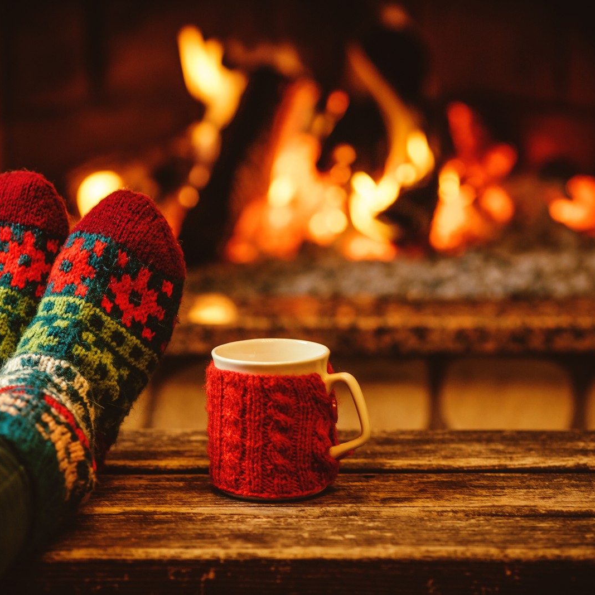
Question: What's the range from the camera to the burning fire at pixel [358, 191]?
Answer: 52.8 inches

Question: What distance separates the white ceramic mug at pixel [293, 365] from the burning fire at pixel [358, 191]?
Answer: 30.4 inches

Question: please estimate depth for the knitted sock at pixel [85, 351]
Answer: 26.1 inches

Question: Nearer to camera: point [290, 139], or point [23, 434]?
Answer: Point [23, 434]

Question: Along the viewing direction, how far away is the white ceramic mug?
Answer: 23.7 inches

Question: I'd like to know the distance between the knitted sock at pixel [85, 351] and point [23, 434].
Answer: 4.7 inches

